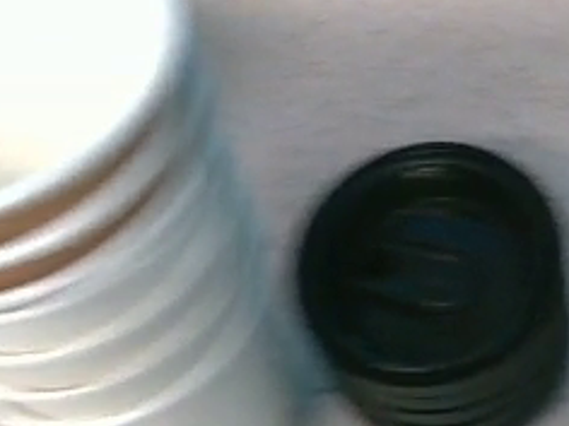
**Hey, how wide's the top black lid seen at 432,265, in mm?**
85

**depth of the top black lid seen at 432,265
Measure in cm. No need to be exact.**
32

